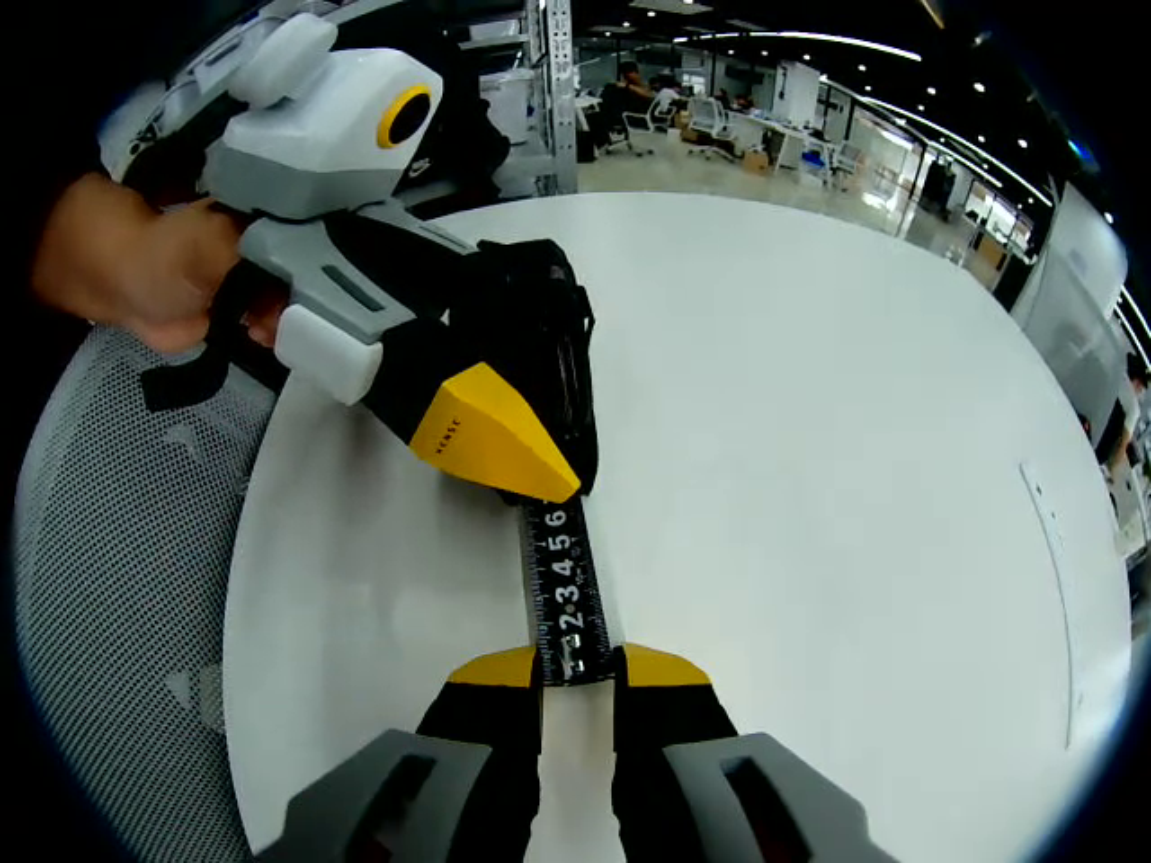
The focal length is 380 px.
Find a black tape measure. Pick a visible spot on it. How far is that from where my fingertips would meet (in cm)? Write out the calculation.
Where the fingertips would meet: pixel (593, 629), depth ≈ 12.5 cm
Black tape measure: pixel (572, 646), depth ≈ 10.5 cm
Forward = object depth − fingertip depth = 10.5 − 12.5 = -2.0 cm
Right of the fingertips ≈ -0.7 cm
Down from the fingertips ≈ -0.4 cm
Distance = √(forward² + right² + down²) = √((-2.0)² + (-0.7)² + (-0.4)²) = 2.2 cm
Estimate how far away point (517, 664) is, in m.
0.09
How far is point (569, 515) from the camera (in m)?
0.13
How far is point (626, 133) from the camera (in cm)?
285.0
